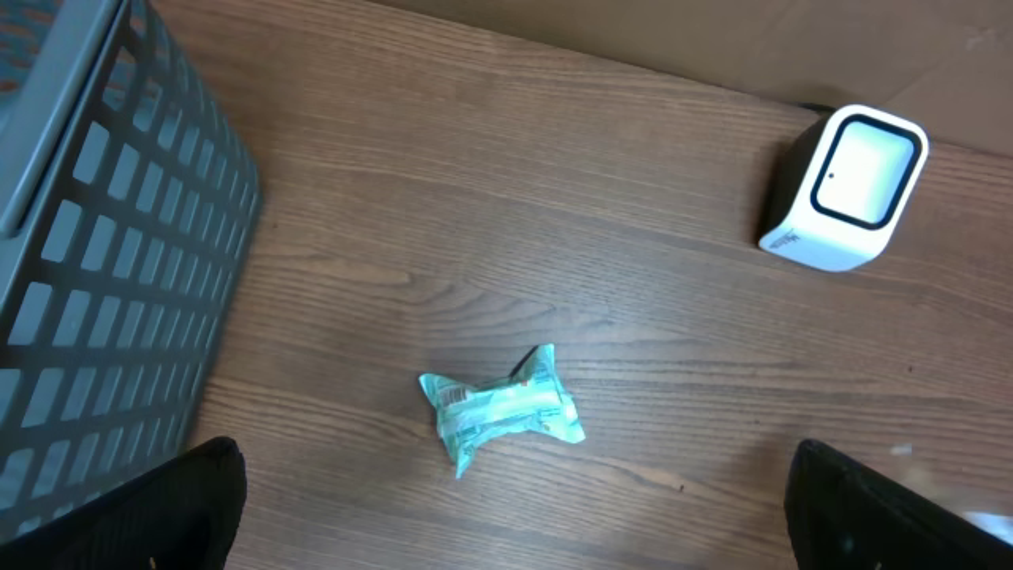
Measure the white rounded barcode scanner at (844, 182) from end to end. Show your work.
Real span ≈ 13.8 cm
Edge pixels: (811, 265), (874, 109)
Span in pixels = √((874 - 811)² + (265 - 109)²) = 168 px
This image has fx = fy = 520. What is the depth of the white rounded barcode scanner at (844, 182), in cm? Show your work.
Distance = focal length × real span / span in pixels = 520 × 13.8 / 168 = 42.7 cm
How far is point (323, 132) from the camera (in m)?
0.475
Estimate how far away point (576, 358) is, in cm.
46.0
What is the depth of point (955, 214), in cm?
51.0
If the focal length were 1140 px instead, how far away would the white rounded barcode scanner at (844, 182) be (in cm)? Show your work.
Distance = focal length × real span / span in pixels = 1140 × 13.8 / 168 = 93.6 cm
